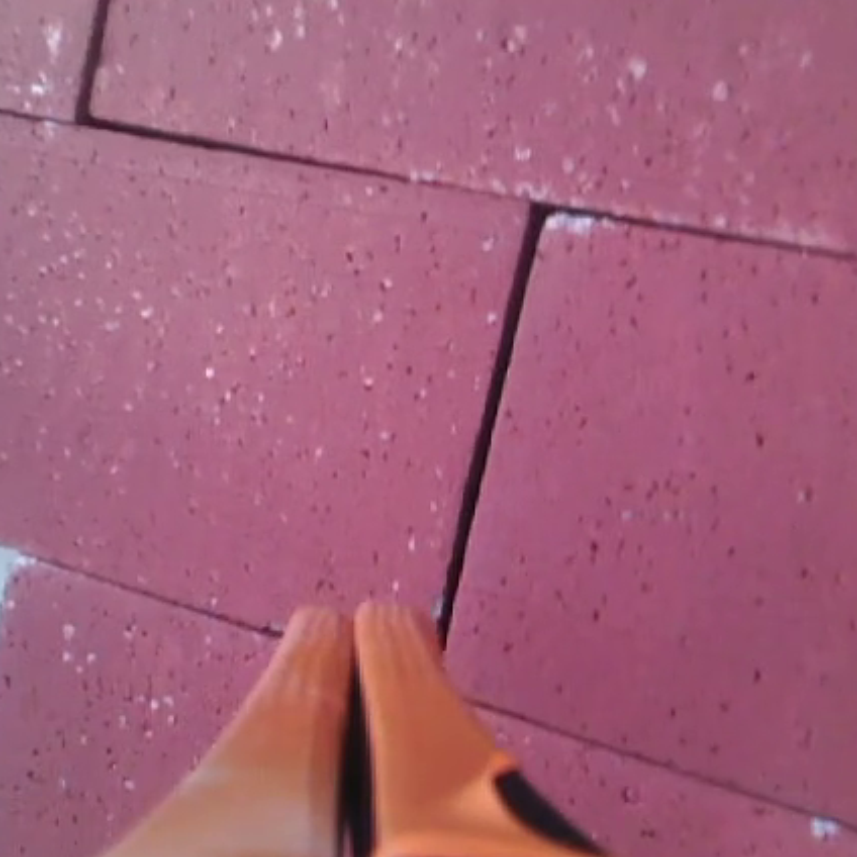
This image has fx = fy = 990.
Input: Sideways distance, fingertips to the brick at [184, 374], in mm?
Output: left by 44
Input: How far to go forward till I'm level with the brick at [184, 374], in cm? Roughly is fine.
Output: 15
